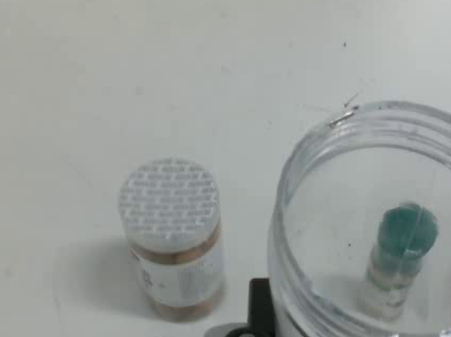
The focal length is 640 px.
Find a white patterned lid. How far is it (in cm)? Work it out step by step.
Location: (168, 199)
Edges: (118, 209), (218, 202)
Apparent size = sqrt((218 - 118)^2 + (209 - 202)^2) = 100 px
Physical size ≈ 6.1 cm
Depth = focal length * physical size / apparent size = 640 * 6.1 / 100 = 39.0 cm
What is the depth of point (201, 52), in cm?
63.9
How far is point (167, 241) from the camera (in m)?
0.39
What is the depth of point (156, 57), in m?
0.63
